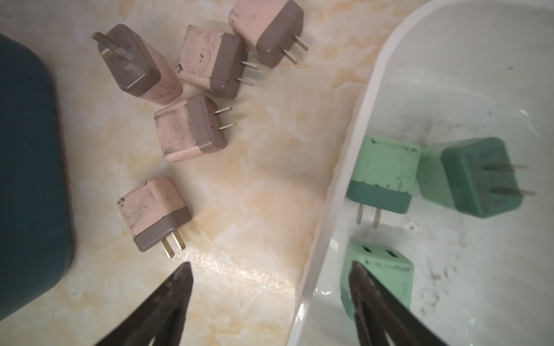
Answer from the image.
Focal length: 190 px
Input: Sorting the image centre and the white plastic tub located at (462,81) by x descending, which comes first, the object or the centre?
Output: the object
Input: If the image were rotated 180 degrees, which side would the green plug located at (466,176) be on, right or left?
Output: left
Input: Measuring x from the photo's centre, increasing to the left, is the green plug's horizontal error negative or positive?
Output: negative
